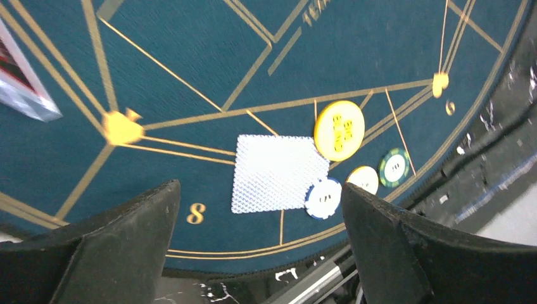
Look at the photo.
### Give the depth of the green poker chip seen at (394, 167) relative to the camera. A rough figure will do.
0.28 m

